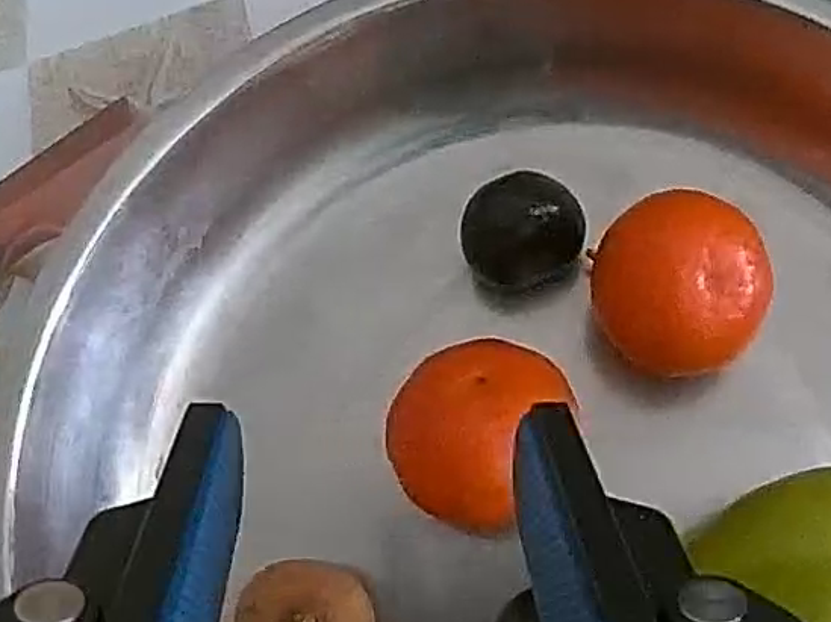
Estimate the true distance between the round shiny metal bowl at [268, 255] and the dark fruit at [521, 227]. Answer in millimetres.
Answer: Somewhere around 60 millimetres.
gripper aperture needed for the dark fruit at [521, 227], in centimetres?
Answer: About 2.6 centimetres.
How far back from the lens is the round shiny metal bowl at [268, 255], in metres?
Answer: 0.211 metres or so.
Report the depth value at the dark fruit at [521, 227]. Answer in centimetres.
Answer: That's 18.7 centimetres.
